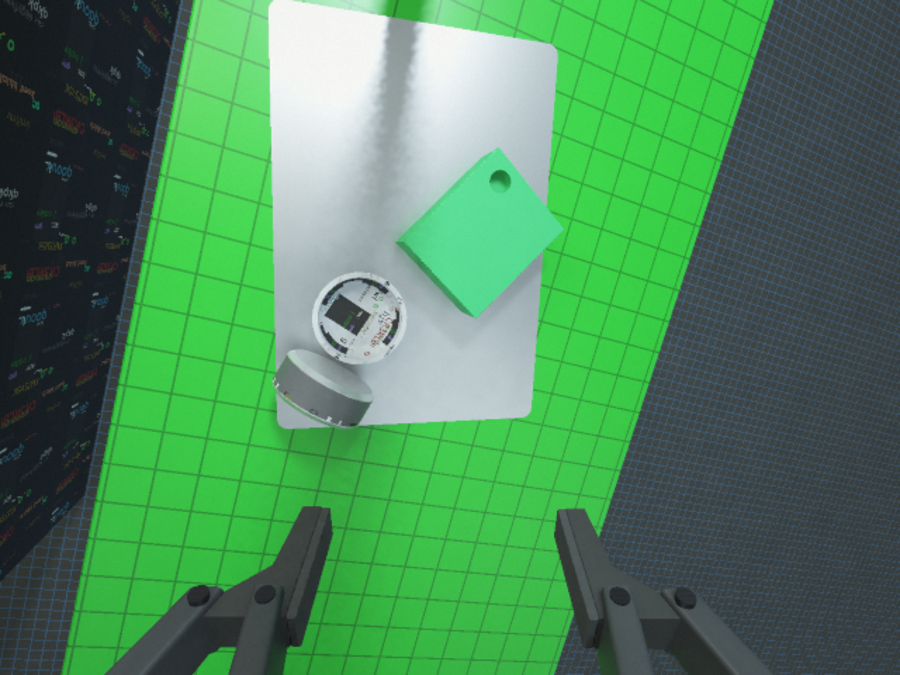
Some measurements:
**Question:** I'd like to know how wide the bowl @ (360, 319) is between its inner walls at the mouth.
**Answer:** about 76 millimetres

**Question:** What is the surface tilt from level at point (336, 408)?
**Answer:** about 16 deg

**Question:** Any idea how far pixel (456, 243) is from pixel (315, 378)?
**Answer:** about 167 millimetres

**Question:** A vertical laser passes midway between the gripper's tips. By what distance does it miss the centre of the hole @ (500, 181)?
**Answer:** about 184 millimetres

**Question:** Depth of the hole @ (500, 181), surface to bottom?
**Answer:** about 13 millimetres

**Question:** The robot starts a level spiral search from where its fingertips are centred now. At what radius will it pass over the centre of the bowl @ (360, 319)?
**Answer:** about 14 millimetres

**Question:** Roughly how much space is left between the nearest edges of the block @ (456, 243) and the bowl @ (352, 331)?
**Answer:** about 32 millimetres

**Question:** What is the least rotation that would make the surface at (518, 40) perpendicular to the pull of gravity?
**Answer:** about 2 deg

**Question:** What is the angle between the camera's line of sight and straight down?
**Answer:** about 18 deg

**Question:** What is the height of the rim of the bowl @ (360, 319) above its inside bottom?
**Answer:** about 19 millimetres

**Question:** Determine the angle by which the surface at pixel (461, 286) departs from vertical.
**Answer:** about 90 deg

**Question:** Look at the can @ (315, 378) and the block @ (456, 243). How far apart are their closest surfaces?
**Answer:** about 114 millimetres

